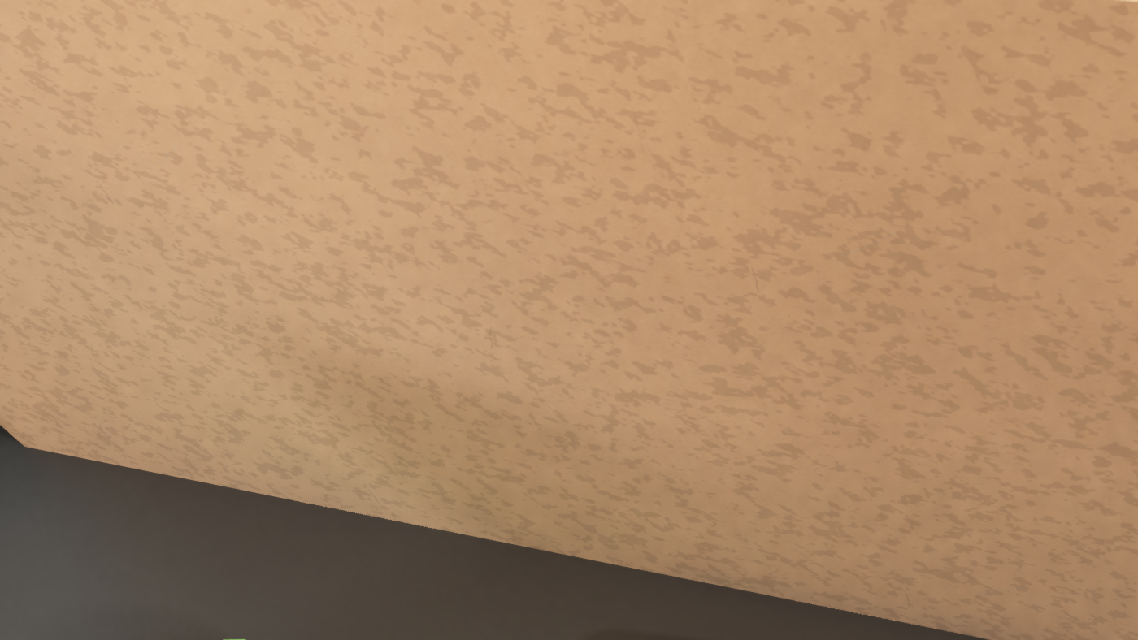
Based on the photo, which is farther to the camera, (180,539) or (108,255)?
(180,539)

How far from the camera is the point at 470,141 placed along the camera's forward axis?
0.34 meters

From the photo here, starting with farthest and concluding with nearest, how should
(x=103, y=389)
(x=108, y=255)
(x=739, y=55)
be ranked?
(x=103, y=389) > (x=108, y=255) > (x=739, y=55)

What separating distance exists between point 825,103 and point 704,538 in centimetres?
17.9

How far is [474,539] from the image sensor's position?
507mm

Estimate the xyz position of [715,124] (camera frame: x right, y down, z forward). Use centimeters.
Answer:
(2.1, -2.7, 31.0)

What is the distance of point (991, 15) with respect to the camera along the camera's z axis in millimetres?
266

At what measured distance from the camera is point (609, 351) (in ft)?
1.28

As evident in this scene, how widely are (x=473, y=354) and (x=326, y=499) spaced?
0.12 m

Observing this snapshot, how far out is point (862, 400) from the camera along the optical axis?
37.4cm

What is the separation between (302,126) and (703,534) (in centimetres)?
14.6

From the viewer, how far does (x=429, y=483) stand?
485mm

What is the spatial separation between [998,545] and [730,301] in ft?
0.29

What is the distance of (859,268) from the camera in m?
0.33

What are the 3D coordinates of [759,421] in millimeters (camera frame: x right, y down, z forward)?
(34, 18, 396)

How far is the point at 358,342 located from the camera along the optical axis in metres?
0.43

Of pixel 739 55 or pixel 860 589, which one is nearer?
pixel 739 55

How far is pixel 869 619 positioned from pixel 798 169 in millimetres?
177

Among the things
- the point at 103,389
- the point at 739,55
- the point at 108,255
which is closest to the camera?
the point at 739,55

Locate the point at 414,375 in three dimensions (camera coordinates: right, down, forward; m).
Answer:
(-0.030, 0.011, 0.431)

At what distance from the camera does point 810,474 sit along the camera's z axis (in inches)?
16.12

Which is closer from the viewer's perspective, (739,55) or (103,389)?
(739,55)

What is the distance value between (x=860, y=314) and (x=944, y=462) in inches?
1.99
